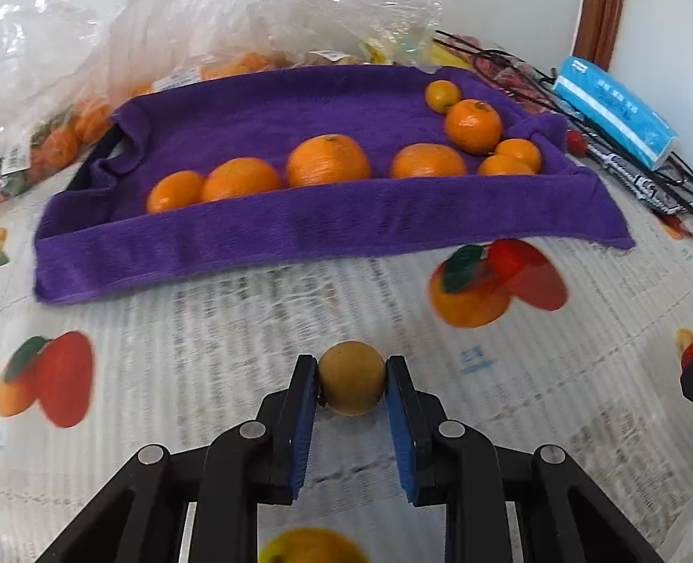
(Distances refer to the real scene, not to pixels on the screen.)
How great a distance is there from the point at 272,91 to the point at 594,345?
31.6cm

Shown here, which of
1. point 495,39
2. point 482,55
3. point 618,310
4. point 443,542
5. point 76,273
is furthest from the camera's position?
point 495,39

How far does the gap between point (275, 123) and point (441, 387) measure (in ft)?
0.779

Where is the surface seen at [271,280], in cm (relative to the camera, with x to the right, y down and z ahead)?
(-3.5, 0.0, 15.5)

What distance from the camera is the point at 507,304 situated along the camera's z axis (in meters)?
0.151

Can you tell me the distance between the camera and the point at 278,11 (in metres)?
0.232

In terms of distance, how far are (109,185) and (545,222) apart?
278mm

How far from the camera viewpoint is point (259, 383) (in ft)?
0.411

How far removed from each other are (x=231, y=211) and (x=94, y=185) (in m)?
0.134

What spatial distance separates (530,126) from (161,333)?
0.878 ft

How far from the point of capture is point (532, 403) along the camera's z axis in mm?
119

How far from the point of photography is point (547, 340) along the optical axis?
0.453 ft

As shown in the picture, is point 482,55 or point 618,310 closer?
point 618,310

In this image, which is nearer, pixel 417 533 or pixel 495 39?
pixel 417 533

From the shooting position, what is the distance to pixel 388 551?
0.281 feet

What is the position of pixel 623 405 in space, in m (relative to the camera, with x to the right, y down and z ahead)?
(0.132, 0.059, 0.113)

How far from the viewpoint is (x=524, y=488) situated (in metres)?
0.063

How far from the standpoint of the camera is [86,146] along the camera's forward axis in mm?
259

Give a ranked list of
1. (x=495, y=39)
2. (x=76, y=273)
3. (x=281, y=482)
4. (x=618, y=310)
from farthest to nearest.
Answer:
(x=495, y=39) > (x=618, y=310) > (x=76, y=273) > (x=281, y=482)

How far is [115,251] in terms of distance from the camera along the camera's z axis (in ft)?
0.423

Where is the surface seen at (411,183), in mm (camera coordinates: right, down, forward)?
(30, -45, 148)

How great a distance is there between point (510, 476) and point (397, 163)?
157 millimetres
